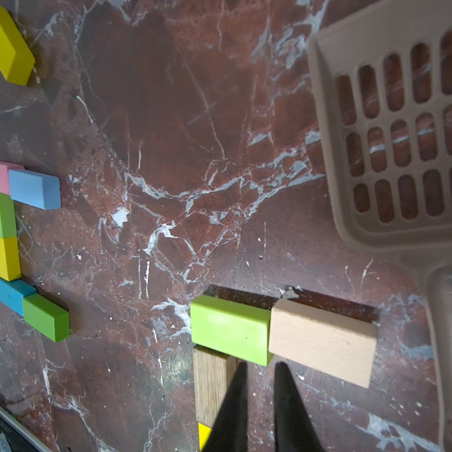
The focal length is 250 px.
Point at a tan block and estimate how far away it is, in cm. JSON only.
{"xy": [322, 339], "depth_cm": 14.5}
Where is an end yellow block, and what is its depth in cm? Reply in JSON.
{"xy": [13, 57], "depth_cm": 22.3}
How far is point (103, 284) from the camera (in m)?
0.245
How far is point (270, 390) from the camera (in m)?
0.183
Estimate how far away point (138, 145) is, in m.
0.198
